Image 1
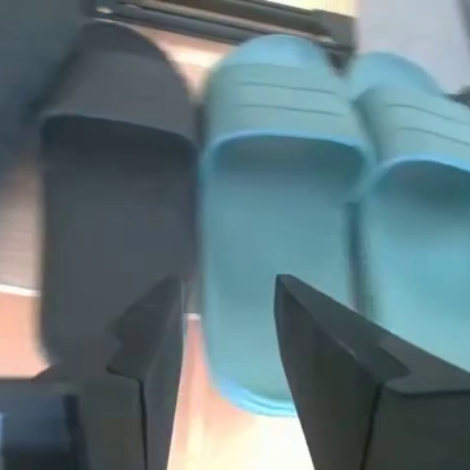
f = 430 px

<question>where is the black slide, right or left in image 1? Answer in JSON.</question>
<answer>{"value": "left"}</answer>
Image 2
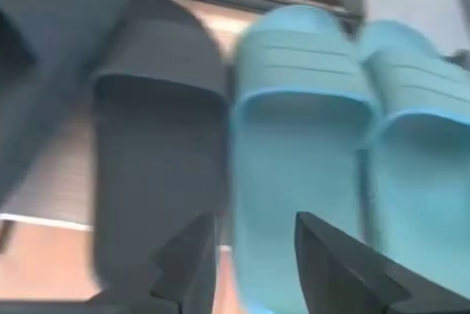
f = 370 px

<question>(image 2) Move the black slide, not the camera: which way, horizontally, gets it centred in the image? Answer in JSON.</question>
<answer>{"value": "right"}</answer>
